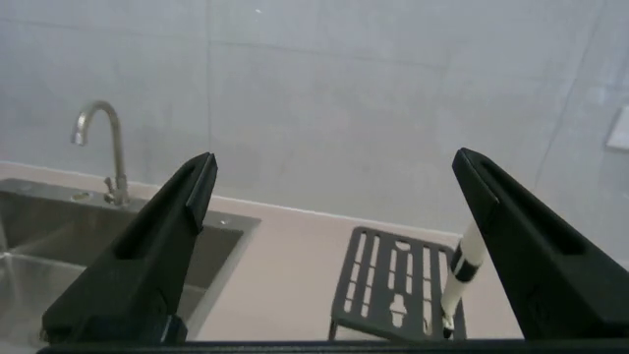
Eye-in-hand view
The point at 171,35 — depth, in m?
around 0.703 m

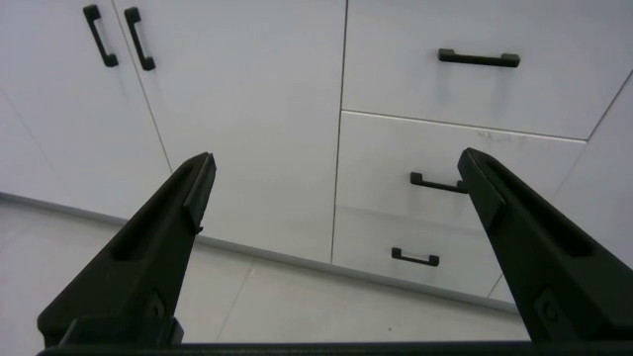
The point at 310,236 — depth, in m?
around 0.728 m

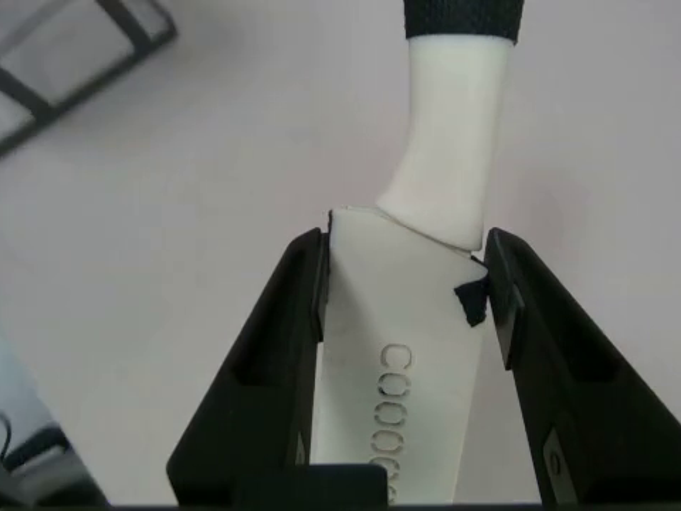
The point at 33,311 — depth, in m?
around 0.254 m

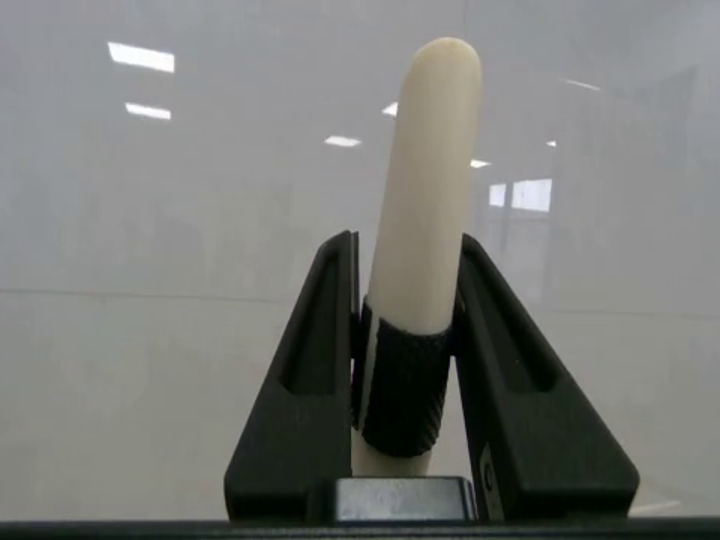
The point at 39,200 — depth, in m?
around 0.538 m

